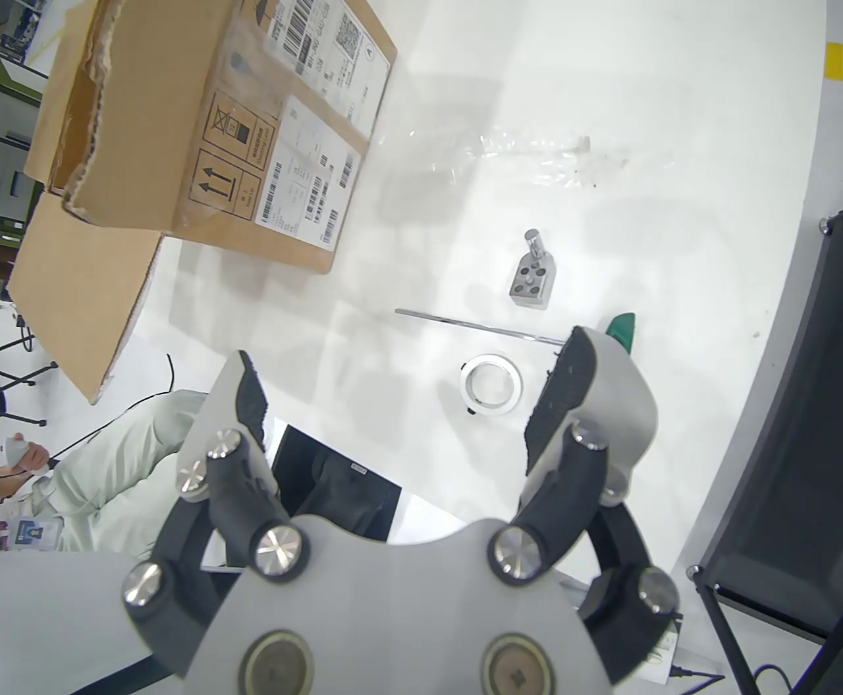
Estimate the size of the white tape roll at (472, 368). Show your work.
Physical size ≈ 5.1 cm
Edge pixels: (460, 384), (522, 384)
Size in pixels = 522 - 460 = 62 px
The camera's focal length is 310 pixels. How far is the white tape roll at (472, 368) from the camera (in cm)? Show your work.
Distance from the camera = focal length · physical size / size in pixels = 310 · 5.1 / 62 = 25.5 cm
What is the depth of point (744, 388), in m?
0.185
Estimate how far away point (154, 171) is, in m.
0.166
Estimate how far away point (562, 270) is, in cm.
23.7
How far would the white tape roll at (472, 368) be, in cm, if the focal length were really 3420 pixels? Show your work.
Distance from the camera = focal length · physical size / size in pixels = 3420 · 5.1 / 62 = 281.3 cm
